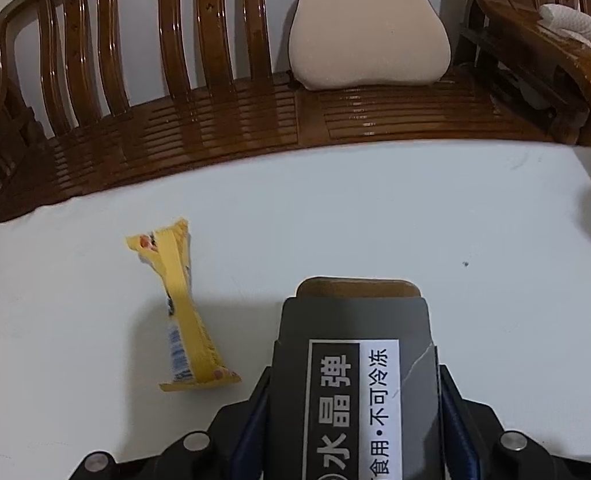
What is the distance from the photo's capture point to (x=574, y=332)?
0.494 ft

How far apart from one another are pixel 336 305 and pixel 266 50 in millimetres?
985

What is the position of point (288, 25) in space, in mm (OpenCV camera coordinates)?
(-46, -640, 916)

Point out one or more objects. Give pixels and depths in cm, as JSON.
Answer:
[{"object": "beige cushion", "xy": [367, 36], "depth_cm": 77.0}, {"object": "dark grey box", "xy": [353, 416], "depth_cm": 8.8}, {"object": "yellow snack wrapper", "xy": [183, 306], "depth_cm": 16.4}, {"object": "wooden bench", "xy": [186, 87], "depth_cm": 97.4}, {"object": "white table", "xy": [503, 272], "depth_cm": 18.5}]

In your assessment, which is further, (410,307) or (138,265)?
(138,265)

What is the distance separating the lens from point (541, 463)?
0.169 feet

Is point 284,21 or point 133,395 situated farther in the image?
point 284,21

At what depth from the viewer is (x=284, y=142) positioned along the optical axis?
71.5 centimetres

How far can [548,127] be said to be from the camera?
0.66 m

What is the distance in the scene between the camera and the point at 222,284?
0.680ft

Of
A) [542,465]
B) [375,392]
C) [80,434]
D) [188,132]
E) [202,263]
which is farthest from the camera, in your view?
[188,132]

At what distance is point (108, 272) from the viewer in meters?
0.23

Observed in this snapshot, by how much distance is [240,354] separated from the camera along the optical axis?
17.6cm

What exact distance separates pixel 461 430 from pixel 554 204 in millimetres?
228

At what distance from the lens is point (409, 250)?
205 mm

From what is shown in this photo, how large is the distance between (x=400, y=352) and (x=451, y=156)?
218 mm

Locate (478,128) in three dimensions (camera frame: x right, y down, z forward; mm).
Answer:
(401, -267, 699)

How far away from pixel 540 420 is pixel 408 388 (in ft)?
0.33
